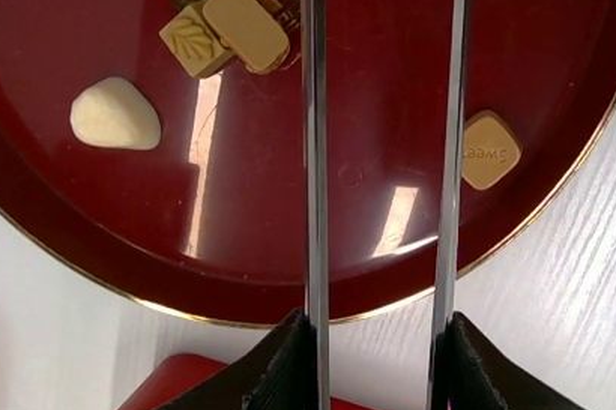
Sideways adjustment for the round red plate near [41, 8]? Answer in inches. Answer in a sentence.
In the left-right direction, the round red plate near [41, 8] is displaced from the claw by 5.6 inches left.
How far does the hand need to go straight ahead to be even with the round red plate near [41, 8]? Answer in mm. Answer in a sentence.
Only counting the approach direction, the round red plate near [41, 8] is forward of the fingertip plane by 148 millimeters.
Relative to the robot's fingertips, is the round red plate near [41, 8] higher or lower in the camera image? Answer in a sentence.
In the camera image, the round red plate near [41, 8] appears higher than the robot's fingertips.
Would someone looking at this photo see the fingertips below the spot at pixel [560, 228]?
Yes.
